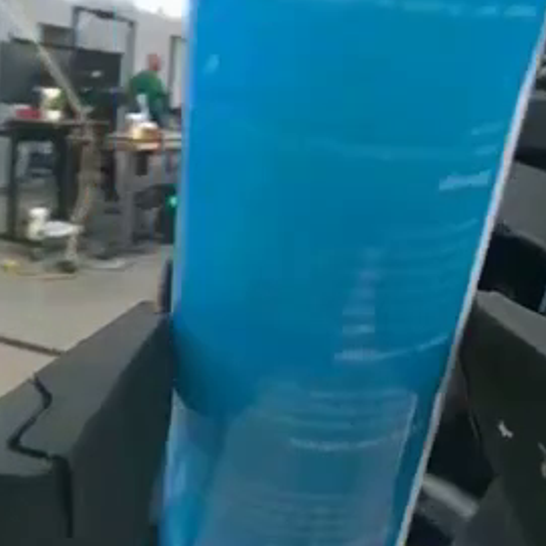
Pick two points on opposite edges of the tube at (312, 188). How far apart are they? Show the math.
Actual span ≈ 4.0 cm
Edge pixels: (182, 182), (498, 198)
Span in pixels = √((498 - 182)² + (198 - 182)²) = 316 px
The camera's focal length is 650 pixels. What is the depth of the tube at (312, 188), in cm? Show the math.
Depth = focal length × actual span / span in pixels = 650 × 4.0 / 316 = 8.2 cm
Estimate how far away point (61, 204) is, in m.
4.724
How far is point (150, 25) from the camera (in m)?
5.644
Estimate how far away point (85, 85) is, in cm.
487.5
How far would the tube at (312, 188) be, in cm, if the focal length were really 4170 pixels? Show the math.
Depth = focal length × actual span / span in pixels = 4170 × 4.0 / 316 = 52.8 cm
